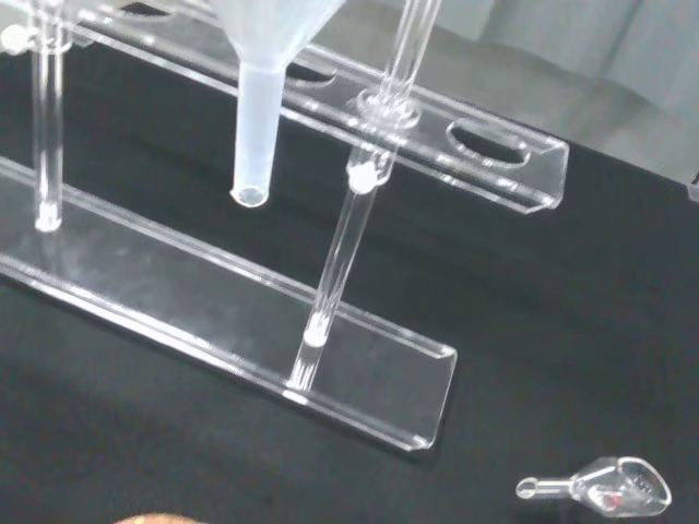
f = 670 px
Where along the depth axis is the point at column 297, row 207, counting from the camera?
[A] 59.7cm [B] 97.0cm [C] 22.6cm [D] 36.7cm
[A]
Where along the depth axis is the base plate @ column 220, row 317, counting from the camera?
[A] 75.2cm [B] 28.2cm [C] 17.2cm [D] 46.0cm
[D]
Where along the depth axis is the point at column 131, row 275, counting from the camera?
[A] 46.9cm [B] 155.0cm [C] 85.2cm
[A]
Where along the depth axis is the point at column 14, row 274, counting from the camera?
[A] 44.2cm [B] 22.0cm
[A]
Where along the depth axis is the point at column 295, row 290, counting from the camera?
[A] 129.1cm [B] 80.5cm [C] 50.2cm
[C]
